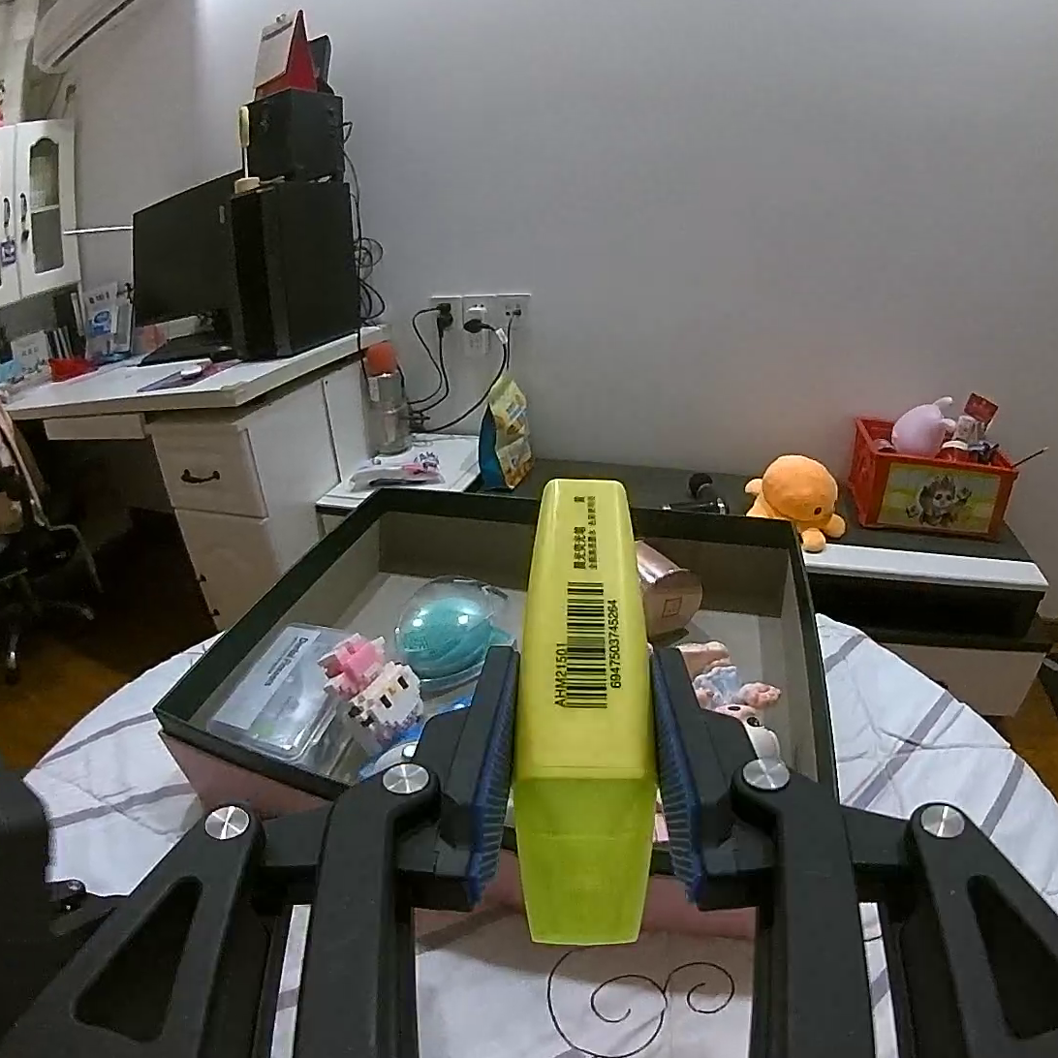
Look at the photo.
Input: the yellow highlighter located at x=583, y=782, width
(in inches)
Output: 0.9 inches
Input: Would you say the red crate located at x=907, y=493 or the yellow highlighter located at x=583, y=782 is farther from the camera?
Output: the red crate
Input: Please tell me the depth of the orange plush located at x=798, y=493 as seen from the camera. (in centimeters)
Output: 100.0 centimeters
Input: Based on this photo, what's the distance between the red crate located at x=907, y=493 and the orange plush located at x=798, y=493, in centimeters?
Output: 24.7 centimeters
